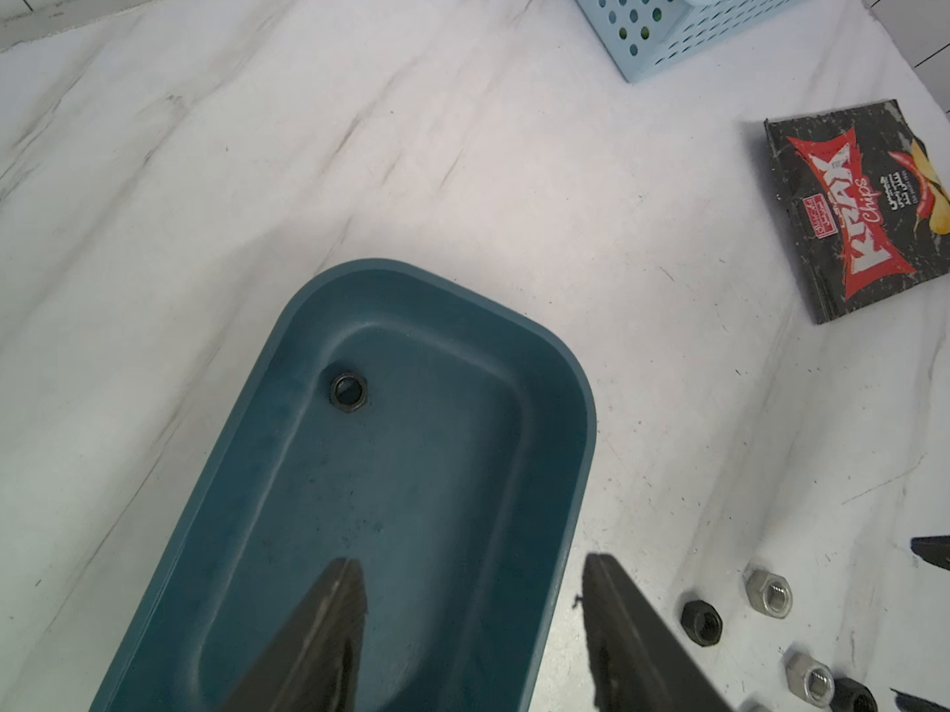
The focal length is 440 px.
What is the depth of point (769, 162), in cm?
37.1
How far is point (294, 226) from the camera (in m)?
0.275
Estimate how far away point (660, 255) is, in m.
0.329
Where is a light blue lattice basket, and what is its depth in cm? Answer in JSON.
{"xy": [652, 20], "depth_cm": 31.1}
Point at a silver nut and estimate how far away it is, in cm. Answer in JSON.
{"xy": [766, 588], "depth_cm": 28.7}
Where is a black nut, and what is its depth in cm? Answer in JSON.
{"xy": [700, 621], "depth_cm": 28.1}
